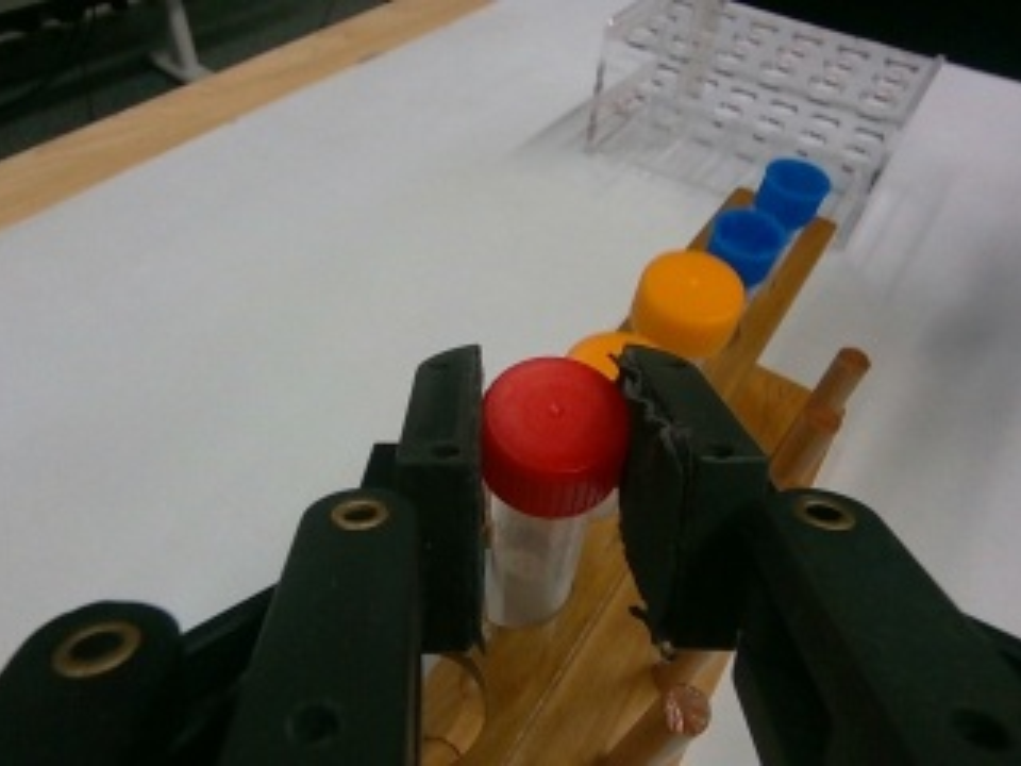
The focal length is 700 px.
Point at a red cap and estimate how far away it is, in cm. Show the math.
Location: (553, 429)
Edge pixels: (555, 359), (555, 515)
Apparent size = 515 - 359 = 156 px
Physical size ~ 2.1 cm
Distance = focal length * physical size / apparent size = 700 * 2.1 / 156 = 9.4 cm
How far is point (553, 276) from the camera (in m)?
0.33
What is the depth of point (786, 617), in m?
0.06
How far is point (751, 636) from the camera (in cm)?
7.2
